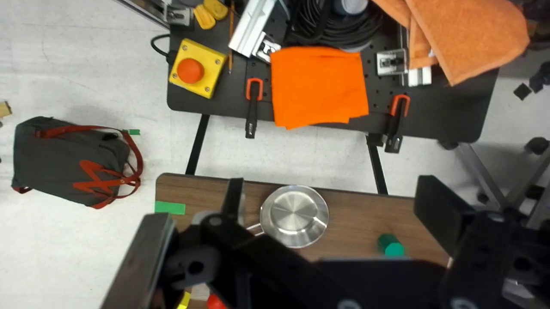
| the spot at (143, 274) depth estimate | 8.9 cm |
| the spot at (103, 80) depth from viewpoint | 129.6 cm |
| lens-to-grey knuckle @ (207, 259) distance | 11.2 cm |
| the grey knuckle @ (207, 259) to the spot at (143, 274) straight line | 2.7 cm |
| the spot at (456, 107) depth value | 59.7 cm |
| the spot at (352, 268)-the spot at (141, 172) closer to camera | the spot at (352, 268) |
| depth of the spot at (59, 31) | 123.5 cm |
